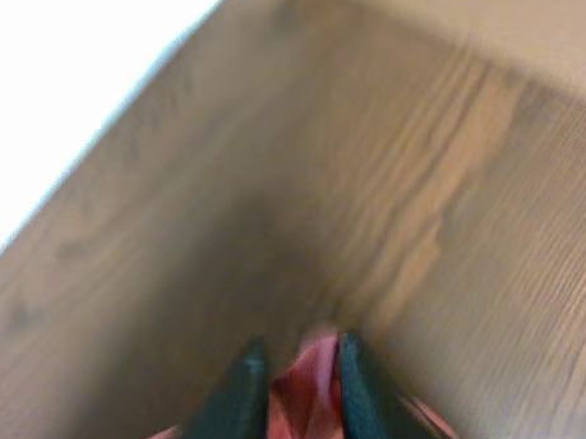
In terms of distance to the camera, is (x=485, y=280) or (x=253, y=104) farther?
(x=253, y=104)

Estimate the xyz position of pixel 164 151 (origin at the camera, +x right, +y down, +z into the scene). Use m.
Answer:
(-0.126, -0.067, 0.408)

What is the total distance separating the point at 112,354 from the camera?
0.361 metres

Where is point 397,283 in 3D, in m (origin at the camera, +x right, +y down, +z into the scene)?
(0.083, 0.051, 0.327)

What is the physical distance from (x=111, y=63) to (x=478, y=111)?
34.0 centimetres

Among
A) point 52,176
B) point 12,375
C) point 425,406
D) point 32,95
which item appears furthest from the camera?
point 52,176

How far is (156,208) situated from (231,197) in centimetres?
7.5

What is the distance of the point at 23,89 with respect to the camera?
0.340 meters

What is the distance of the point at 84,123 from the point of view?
0.411 m

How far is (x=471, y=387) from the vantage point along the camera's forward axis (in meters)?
0.296

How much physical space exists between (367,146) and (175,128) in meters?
0.190

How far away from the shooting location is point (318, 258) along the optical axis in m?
0.346

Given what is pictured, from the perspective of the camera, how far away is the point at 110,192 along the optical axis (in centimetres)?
40.8

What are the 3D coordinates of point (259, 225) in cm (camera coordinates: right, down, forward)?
(-2.9, 0.5, 36.5)

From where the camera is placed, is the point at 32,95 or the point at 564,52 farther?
the point at 32,95

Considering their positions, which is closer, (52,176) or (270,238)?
(270,238)

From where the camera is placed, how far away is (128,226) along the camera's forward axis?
393mm

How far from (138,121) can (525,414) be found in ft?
1.382

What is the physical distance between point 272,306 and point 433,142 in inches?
7.69

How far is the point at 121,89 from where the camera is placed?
1.392 ft

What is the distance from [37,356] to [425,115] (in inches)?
16.05

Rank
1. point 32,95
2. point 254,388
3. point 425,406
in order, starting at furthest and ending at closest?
point 32,95
point 425,406
point 254,388

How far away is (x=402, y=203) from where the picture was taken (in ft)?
1.126
